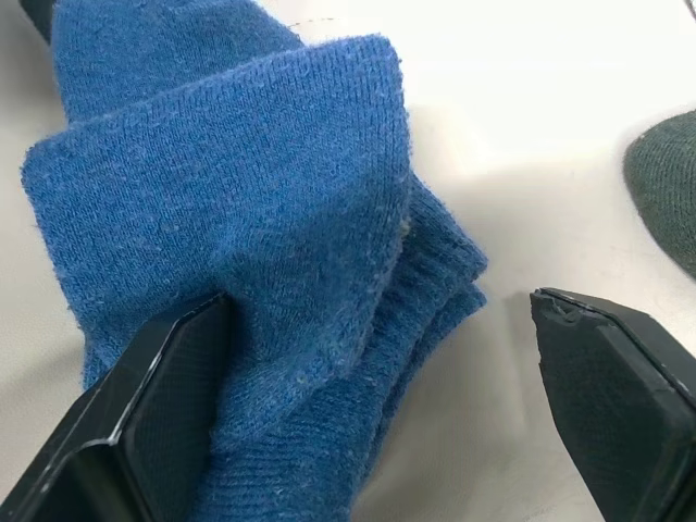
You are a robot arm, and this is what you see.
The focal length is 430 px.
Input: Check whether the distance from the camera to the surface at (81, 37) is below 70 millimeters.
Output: No
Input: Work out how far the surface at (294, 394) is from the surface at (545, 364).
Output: 5.2 centimeters
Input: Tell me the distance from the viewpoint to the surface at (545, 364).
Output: 8.9 centimeters
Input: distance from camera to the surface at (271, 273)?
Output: 8.6 centimeters
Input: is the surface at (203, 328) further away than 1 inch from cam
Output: Yes
